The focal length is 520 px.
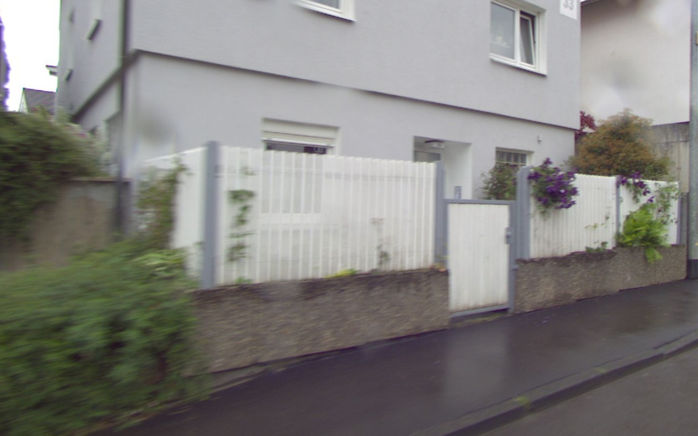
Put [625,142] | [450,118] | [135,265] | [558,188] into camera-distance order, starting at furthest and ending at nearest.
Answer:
[625,142] > [450,118] > [558,188] > [135,265]

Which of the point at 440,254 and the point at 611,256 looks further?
the point at 611,256

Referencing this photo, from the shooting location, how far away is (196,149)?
611 centimetres

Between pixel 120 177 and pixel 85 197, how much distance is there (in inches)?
17.3

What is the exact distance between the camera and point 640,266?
7128 mm

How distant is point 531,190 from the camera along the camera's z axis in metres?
5.89

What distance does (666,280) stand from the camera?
754 centimetres

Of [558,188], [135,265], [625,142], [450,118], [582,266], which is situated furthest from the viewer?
[625,142]

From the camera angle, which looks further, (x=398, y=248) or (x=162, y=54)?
(x=162, y=54)

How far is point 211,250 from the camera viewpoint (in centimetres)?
393

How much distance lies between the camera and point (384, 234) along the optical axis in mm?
4755

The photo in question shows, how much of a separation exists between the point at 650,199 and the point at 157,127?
6.63m

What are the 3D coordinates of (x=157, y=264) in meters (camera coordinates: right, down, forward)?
(-1.45, 0.34, 4.23)

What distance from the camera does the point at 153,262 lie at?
423cm

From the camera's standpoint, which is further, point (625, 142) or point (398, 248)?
point (625, 142)

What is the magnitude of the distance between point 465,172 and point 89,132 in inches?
214

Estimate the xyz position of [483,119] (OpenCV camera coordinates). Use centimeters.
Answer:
(226, -159, 858)

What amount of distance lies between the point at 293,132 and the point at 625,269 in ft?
15.8

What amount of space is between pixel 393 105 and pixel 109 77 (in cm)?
380

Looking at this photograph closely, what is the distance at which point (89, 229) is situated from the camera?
19.5 ft

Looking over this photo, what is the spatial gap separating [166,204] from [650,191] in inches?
260

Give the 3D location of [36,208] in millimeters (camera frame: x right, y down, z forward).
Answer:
(-3128, -106, 5651)

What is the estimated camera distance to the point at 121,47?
575 centimetres
